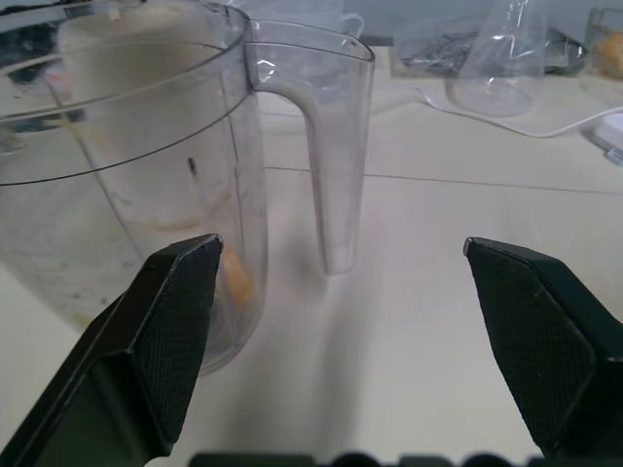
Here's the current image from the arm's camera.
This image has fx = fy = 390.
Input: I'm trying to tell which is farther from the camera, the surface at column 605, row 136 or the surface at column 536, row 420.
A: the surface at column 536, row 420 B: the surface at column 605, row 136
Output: B
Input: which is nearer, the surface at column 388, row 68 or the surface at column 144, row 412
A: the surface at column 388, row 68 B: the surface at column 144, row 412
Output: B
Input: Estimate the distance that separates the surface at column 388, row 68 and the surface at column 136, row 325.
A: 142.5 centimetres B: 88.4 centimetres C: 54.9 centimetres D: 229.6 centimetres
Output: C
